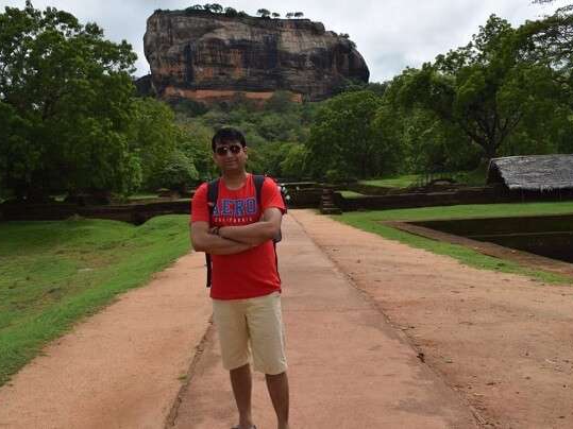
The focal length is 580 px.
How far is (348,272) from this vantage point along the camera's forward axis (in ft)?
28.0

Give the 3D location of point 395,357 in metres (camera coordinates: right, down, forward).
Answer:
(0.79, 1.04, 4.22)

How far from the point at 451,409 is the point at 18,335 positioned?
169 inches

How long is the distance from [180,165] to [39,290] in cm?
2709

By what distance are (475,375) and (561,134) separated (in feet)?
121

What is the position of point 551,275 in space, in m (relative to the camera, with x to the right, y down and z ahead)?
(3.98, 0.92, 8.85)

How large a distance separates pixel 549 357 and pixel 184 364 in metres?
2.71

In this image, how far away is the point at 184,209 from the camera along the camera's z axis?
943 inches

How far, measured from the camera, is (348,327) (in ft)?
16.9

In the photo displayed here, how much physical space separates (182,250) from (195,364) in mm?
8489

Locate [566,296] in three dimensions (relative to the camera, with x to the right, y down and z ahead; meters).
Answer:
(3.31, 0.98, 6.98)

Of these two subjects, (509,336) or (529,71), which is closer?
(509,336)

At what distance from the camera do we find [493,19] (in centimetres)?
3245

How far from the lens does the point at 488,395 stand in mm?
3523

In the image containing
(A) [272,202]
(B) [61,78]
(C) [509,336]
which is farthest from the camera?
(B) [61,78]

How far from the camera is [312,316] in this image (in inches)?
221

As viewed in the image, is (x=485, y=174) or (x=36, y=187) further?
(x=485, y=174)

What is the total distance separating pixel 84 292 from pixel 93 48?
1678 centimetres

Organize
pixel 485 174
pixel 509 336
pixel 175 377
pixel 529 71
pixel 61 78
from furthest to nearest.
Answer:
pixel 485 174 → pixel 529 71 → pixel 61 78 → pixel 509 336 → pixel 175 377

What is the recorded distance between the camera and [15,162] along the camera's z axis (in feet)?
64.2

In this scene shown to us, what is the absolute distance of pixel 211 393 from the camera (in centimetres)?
357

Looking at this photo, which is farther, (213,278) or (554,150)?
(554,150)

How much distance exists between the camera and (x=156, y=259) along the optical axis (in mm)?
11692
